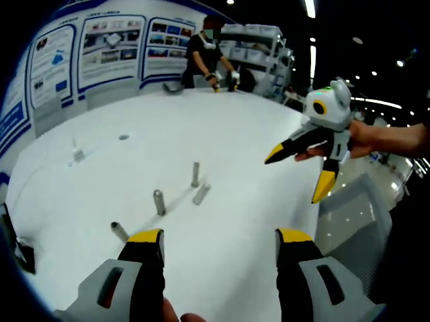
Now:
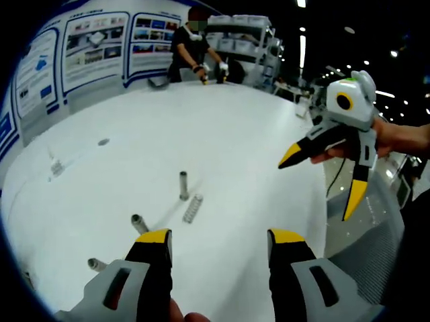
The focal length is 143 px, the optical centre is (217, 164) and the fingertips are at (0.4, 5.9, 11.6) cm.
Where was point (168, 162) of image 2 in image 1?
[182, 157]
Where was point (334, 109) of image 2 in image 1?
[312, 114]
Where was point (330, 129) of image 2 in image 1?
[309, 131]
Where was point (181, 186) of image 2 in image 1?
[193, 175]
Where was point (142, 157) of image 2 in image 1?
[159, 152]
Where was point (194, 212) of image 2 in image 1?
[201, 198]
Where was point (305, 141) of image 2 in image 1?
[288, 141]
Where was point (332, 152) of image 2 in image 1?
[312, 151]
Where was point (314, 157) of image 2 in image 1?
[296, 156]
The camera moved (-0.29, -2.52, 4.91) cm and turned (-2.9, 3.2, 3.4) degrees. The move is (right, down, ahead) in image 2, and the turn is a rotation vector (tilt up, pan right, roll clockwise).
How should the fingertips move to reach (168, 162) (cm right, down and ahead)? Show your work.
Match in image 1: (182, 157)
Lens distortion: small
With the camera's turn undone = (182, 157) rotated by (2.9, -3.2, -3.4) degrees = (173, 152)
Parallax in y = 152 - 162 = -10 px
Pixels from centre = 152 - 164 = -12 px
Depth = (focal length * move down - pixels from centre * move ahead) / parallax = (143 * (-2.52) - (-12) * 4.91) / (-10) = (-360.36 - (-58.92)) / (-10) = -301.44 / (-10) = 30.1 cm
Right of the camera ~ -10.8 cm
Down from the camera ~ -0.4 cm
Offset = (right, down, depth) - fingertips = (-10.8, -0.4, 30.1) - (0.4, 5.9, 11.6) = (-11.2, -6.3, 18.5) cm
Would closing now pinch that exact spot? no
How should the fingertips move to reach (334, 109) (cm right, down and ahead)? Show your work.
Match in image 1: (312, 114)
Lens distortion: too large to triangulate
Depth ~ 14.2 cm
Right of the camera ~ 16.8 cm
Down from the camera ~ -7.9 cm
Offset = (right, down, depth) - fingertips = (16.8, -7.9, 14.2) - (0.4, 5.9, 11.6) = (16.4, -13.8, 2.6) cm
Would closing now pinch that exact spot? no
